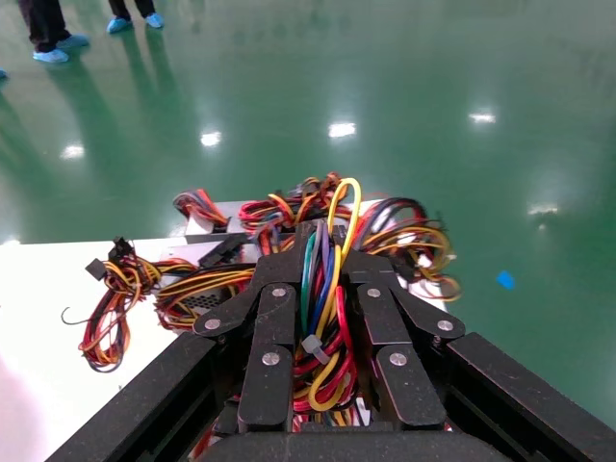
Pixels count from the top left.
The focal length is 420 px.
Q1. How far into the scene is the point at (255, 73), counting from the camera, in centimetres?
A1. Maybe 271.6 cm.

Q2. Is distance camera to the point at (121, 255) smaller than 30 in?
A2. Yes

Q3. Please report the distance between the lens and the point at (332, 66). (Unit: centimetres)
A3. Roughly 272.8 cm from the viewpoint.

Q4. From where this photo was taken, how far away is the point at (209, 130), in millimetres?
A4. Depth: 2299 mm.

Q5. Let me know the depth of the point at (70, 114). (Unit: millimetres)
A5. 2487 mm.

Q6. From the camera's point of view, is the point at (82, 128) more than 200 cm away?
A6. Yes

